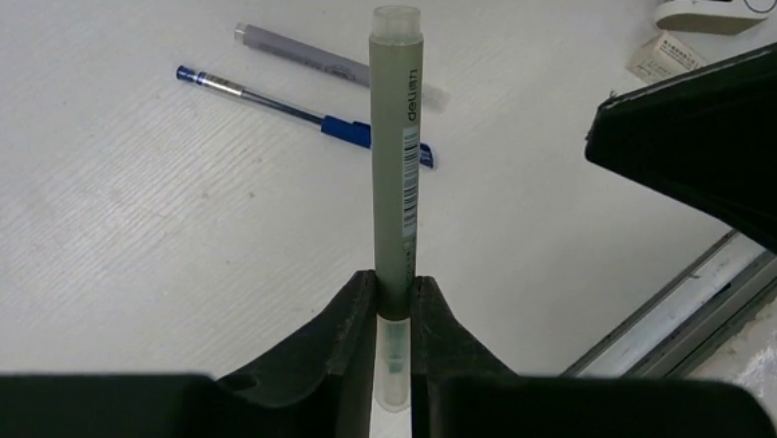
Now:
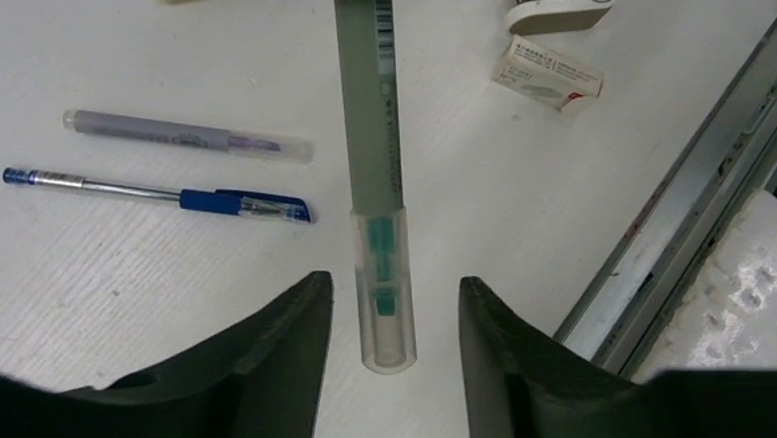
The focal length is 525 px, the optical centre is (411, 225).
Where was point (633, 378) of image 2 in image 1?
[689, 376]
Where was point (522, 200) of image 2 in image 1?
[627, 189]
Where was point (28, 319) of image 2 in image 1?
[177, 201]
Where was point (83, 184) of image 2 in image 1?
[242, 93]
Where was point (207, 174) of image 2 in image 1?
[349, 105]
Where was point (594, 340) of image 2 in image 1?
[660, 333]
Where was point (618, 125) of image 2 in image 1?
hidden
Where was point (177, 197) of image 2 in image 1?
[319, 121]
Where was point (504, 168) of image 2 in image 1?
hidden
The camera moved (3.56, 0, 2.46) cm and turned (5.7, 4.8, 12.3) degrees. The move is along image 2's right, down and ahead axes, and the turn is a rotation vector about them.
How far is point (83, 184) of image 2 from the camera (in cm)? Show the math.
Same point in image 1: (242, 93)
Lens distortion: small
Corrected for the turn = (242, 93) rotated by (-5.7, -4.8, -12.3) degrees = (176, 188)
Shift in x = 176 - 83 = 93 px
Pixels from centre = 176 - 411 = -235 px
Depth = (focal length * move right - pixels from centre * move ahead) / shift = (525 * 3.56 - (-235) * 2.46) / 93 = (1869 - (-578.1)) / 93 = 2447.1 / 93 = 26.3 cm
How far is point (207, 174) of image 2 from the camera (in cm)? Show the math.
Same point in image 1: (349, 105)
Lens distortion: small
Corrected for the turn = (349, 105) rotated by (-5.7, -4.8, -12.3) degrees = (287, 178)
Shift in x = 287 - 207 = 80 px
Pixels from centre = 287 - 411 = -124 px
Depth = (focal length * move right - pixels from centre * move ahead) / shift = (525 * 3.56 - (-124) * 2.46) / 80 = (1869 - (-305.04)) / 80 = 2174.04 / 80 = 27.2 cm
